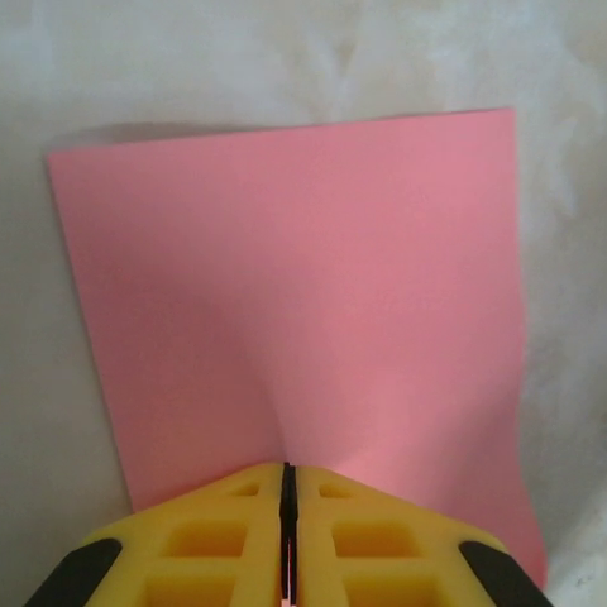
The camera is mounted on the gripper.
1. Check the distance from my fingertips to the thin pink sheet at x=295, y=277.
My estimate: 4.0 centimeters.
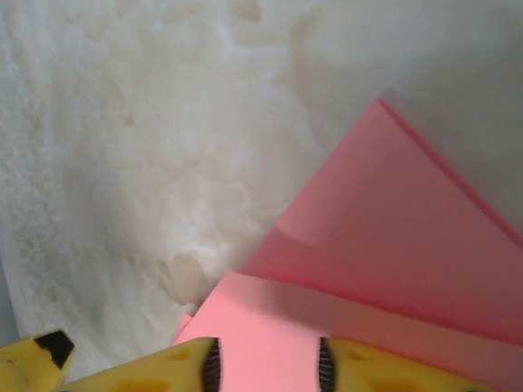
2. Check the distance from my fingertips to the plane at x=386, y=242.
My estimate: 4.1 centimeters.
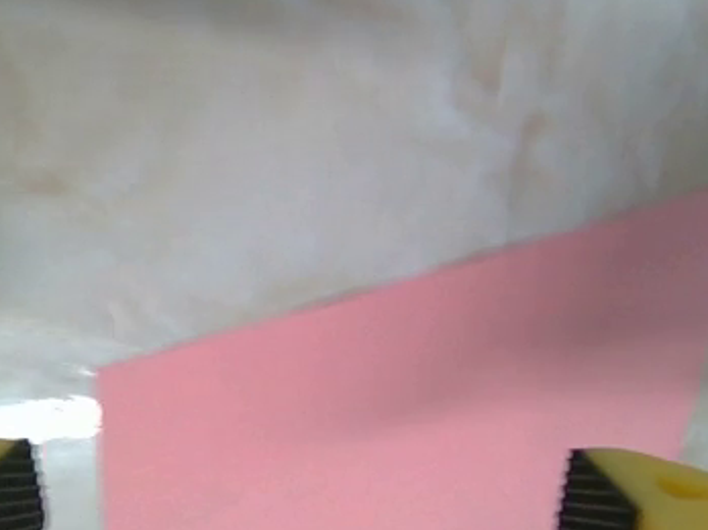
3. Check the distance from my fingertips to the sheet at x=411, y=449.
My estimate: 9.3 centimeters.
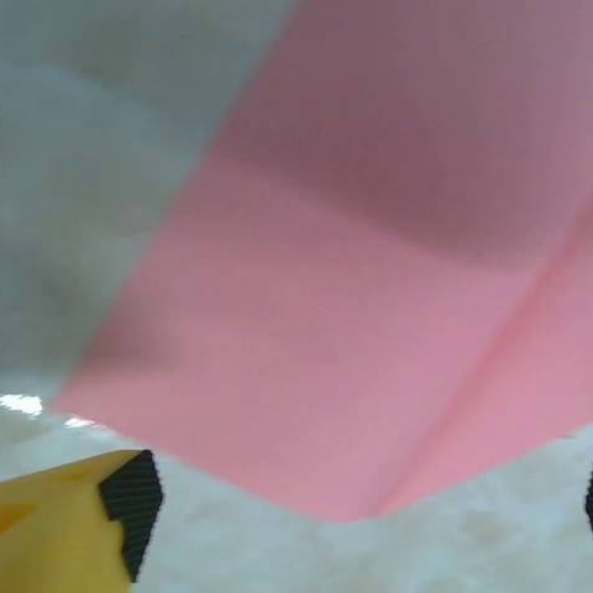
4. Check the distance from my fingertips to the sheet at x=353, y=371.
My estimate: 4.4 centimeters.
